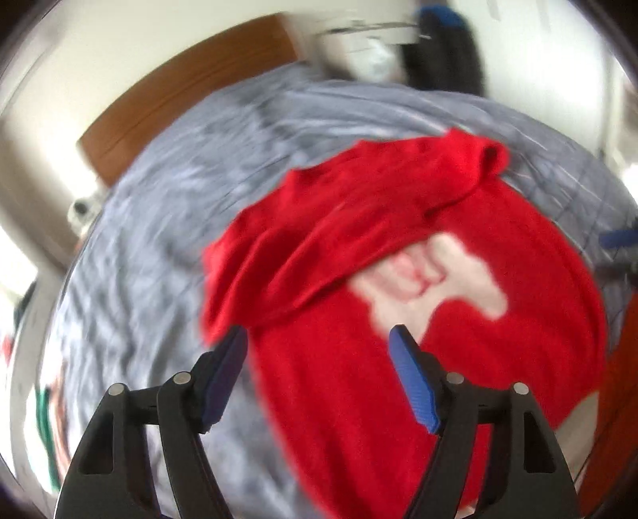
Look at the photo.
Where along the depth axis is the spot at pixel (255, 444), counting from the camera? 17.9 centimetres
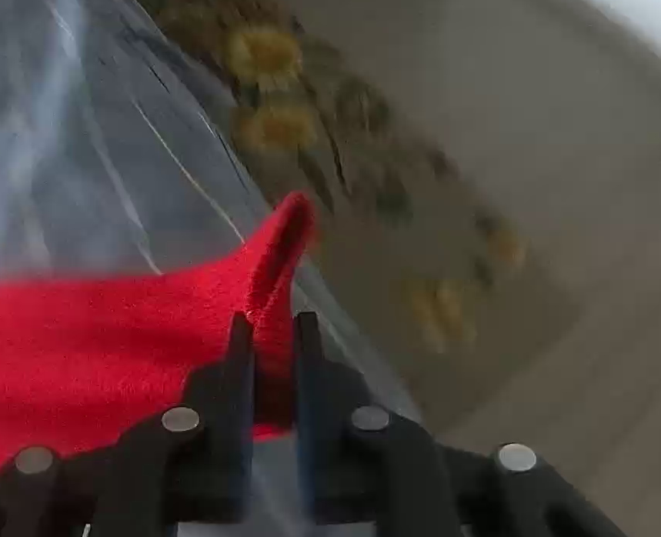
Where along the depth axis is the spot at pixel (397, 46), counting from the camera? 116.8 centimetres
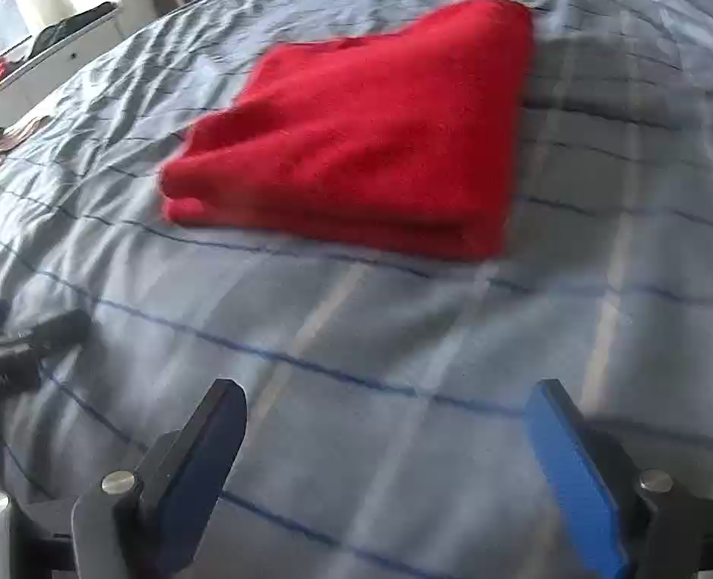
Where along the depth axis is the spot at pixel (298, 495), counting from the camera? 13.4 centimetres
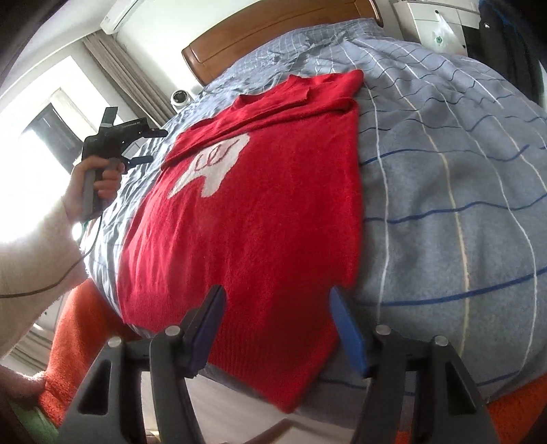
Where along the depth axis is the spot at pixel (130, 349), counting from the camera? 6.1 centimetres
